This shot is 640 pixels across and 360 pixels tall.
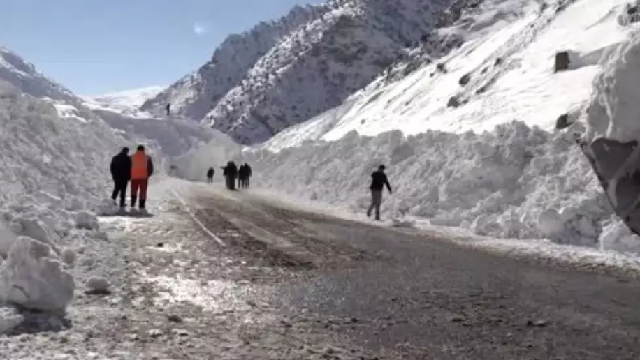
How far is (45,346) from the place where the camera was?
491 centimetres

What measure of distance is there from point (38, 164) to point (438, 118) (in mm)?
25289

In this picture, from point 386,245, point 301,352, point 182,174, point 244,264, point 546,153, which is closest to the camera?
point 301,352

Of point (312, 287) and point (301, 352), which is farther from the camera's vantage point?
point (312, 287)

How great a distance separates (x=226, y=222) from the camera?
14.2 metres

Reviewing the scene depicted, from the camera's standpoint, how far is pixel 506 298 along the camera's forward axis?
272 inches

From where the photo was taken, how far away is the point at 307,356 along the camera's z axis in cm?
485

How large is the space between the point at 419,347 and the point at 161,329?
2.23m

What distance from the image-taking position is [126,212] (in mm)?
15871

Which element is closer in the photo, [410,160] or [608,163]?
[608,163]

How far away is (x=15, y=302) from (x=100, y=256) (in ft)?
11.0

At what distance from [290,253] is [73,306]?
168 inches

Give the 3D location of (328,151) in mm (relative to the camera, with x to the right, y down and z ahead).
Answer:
(490, -1607, 34468)

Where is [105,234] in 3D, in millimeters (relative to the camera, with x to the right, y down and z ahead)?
(-3795, 970, 11204)

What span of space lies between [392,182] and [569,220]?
9.68 metres

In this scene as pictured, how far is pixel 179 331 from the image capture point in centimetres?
546

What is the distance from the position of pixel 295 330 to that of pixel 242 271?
2813mm

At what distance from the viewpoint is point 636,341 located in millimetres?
5265

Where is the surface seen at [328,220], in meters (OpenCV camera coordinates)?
(0.24, 1.07, 16.75)

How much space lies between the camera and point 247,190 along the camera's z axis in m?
36.5

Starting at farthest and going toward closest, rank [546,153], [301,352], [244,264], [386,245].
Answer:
1. [546,153]
2. [386,245]
3. [244,264]
4. [301,352]

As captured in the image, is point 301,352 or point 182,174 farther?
point 182,174

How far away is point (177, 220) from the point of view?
573 inches
